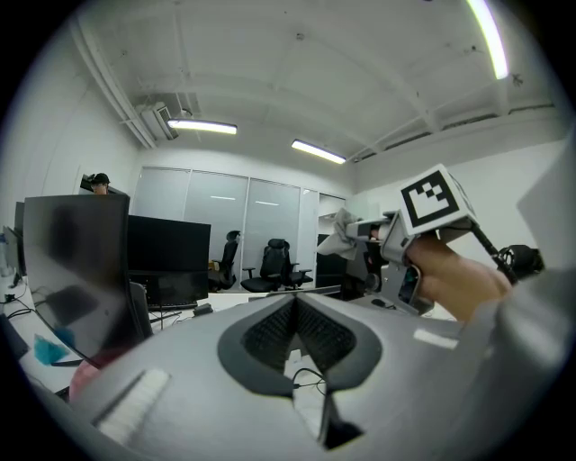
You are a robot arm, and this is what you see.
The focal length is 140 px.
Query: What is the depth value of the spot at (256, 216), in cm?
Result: 268 cm
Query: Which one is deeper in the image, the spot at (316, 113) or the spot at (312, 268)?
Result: the spot at (312, 268)
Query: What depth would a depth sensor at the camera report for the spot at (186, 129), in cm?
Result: 210 cm
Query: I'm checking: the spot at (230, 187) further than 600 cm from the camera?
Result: nope
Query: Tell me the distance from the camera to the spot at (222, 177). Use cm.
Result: 246 cm
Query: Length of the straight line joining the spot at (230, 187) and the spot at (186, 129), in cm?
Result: 175 cm
